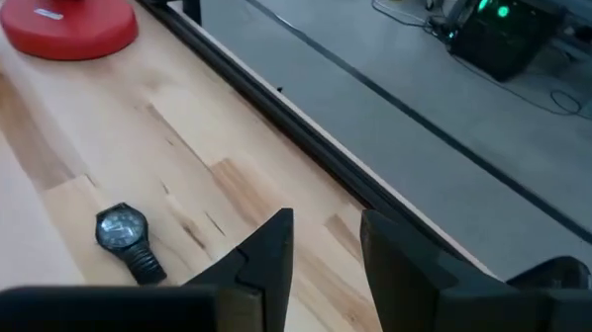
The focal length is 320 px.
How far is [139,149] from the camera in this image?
321mm

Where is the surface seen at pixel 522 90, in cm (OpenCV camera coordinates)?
(162.2, -54.3, 228.5)

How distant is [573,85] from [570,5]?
677 millimetres

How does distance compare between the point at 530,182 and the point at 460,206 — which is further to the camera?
the point at 530,182

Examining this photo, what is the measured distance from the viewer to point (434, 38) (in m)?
2.589

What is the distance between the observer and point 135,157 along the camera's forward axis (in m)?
0.314

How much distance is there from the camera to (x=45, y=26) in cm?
37.7

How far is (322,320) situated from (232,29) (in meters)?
2.197

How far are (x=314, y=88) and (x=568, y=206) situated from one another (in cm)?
146.7

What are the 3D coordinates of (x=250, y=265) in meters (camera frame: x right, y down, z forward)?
(-0.009, 0.021, 0.067)

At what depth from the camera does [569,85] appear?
2.439 meters

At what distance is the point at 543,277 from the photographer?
295mm

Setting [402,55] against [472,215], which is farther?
[402,55]

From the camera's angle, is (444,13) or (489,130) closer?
(489,130)

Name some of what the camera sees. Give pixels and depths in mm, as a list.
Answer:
- watch (120, 230): 249 mm

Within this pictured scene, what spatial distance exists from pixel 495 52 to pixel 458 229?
1567 millimetres

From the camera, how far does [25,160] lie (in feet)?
0.956

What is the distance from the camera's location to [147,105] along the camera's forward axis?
0.362m
